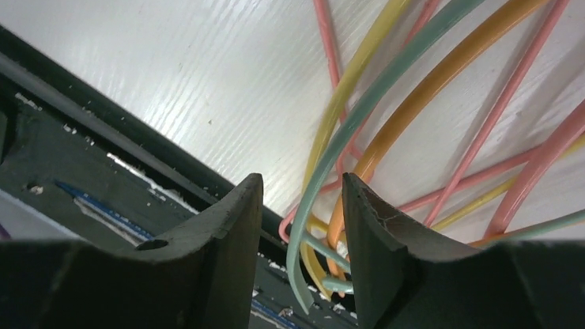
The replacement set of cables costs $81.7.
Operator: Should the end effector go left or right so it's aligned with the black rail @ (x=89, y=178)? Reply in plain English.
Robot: From what I can see, left.
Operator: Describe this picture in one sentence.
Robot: Two black gripper fingers reach toward a tangle of green, orange, yellow and pinkish-red cable-like strands on a pale surface, with a dark, speckled edge running along the left side.
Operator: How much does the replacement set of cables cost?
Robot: It costs $81.7.
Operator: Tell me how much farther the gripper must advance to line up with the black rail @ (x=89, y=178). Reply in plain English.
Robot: 2.3 in or so.
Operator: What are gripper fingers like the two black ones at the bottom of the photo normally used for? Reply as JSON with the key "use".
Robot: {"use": "grasping and holding objects"}
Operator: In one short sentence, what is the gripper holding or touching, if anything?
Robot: The gripper seems to be closing around the bundle of colored, tube-like strands between its fingers, though it's unclear whether it is touching them.
